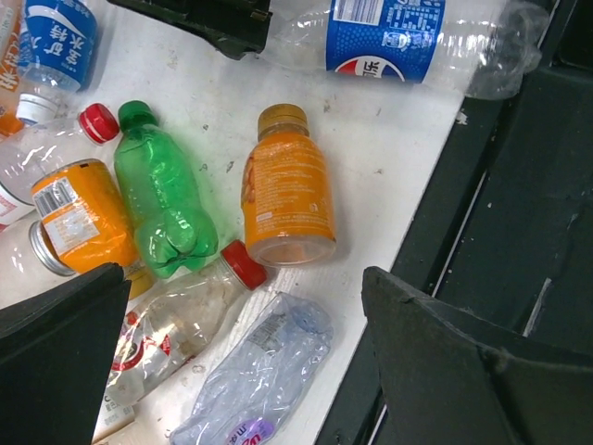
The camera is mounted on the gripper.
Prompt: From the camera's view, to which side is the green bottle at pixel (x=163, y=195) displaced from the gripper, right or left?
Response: left

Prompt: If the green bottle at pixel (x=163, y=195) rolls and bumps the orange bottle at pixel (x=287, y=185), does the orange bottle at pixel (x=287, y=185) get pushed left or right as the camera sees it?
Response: right

